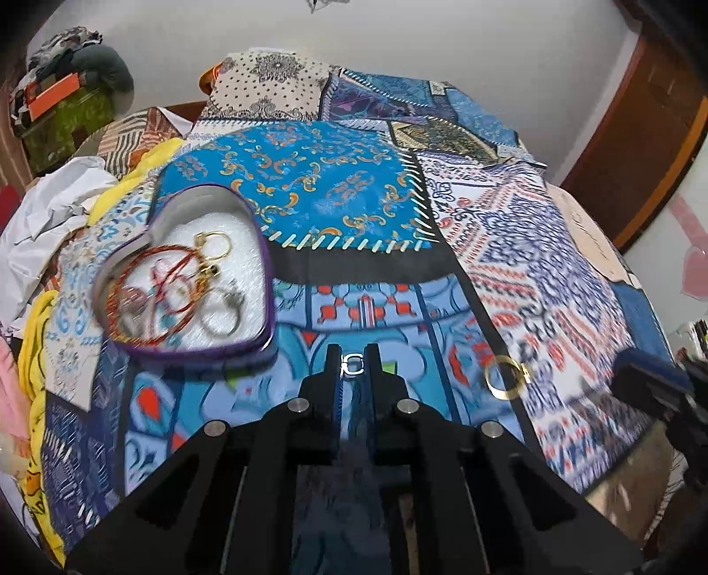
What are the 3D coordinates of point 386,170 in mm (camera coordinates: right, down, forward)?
(29, -102, 227)

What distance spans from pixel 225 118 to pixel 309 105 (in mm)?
152

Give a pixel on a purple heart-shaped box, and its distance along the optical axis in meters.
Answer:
(265, 304), 0.111 meters

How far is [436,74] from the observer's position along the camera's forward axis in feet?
3.491

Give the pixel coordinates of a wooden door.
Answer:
[641,132]

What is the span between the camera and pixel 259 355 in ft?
0.389

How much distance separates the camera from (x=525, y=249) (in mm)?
158

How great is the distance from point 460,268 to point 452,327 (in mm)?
43

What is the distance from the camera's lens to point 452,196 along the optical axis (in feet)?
0.763

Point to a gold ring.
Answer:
[505,377]

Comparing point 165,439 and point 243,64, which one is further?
point 243,64

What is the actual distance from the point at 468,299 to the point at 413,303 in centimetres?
3.4

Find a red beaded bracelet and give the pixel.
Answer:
[132,291]

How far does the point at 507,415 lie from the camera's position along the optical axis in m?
0.093

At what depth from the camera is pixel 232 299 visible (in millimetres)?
112

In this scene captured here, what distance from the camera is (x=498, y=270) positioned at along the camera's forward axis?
155mm

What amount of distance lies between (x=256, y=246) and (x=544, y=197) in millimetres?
253

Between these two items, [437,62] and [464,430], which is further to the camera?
[437,62]

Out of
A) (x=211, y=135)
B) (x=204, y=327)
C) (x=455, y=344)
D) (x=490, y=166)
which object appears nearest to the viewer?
(x=204, y=327)

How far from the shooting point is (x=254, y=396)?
0.112 metres

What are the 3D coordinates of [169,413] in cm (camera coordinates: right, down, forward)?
(-8.8, 6.1, 9.6)

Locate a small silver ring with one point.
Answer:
(352, 366)
